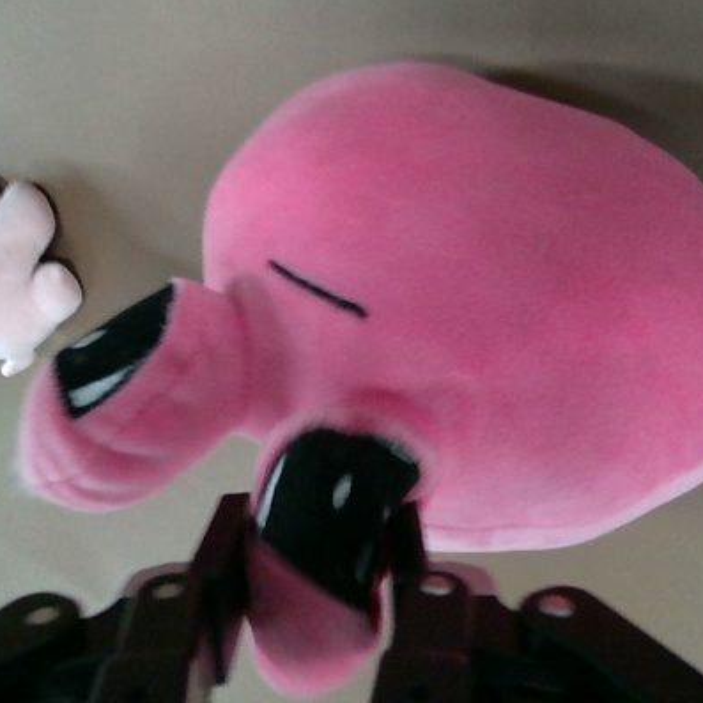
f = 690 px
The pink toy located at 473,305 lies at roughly 16.1 centimeters from the camera.
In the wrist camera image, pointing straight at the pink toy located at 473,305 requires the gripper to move up.
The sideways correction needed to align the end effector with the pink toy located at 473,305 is 3.7 centimeters to the right.
